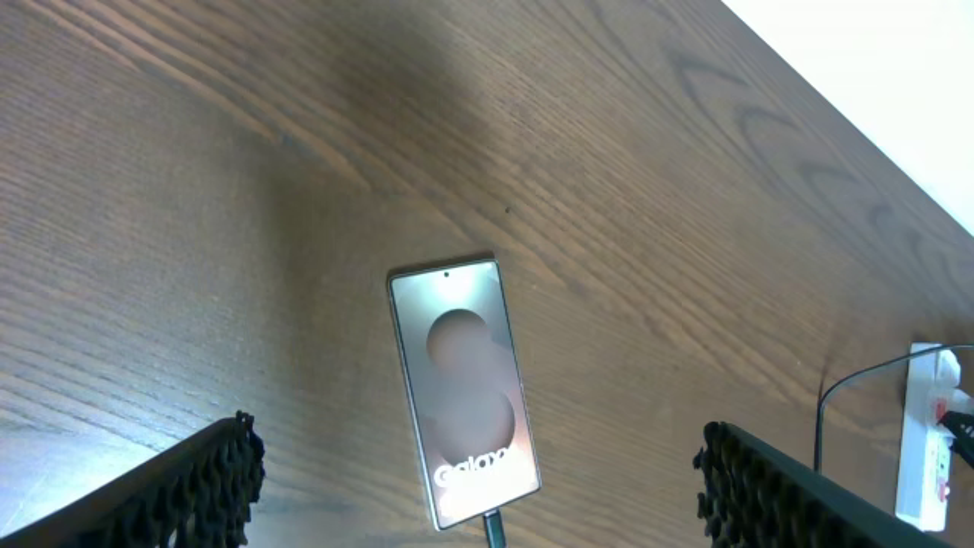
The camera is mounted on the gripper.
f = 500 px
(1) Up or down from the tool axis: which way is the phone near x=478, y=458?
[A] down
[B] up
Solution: [A]
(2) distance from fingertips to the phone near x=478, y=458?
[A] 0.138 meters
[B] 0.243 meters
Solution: [B]
